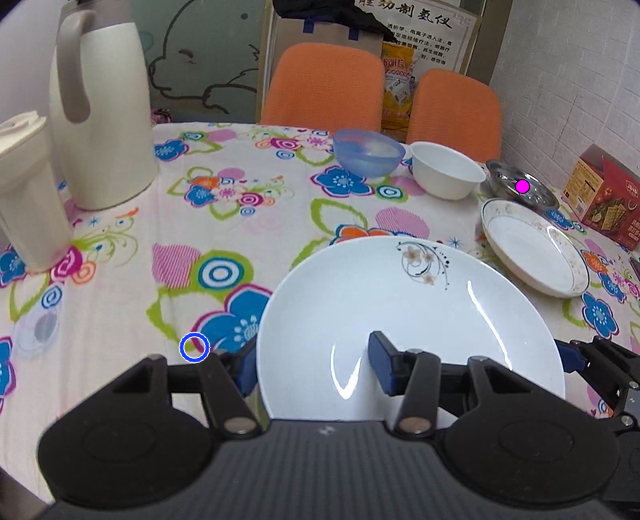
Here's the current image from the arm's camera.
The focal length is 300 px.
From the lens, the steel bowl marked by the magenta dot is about 17 inches away.
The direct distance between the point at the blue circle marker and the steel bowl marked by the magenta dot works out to 21 inches.
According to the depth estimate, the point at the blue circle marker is 7 inches from the camera.
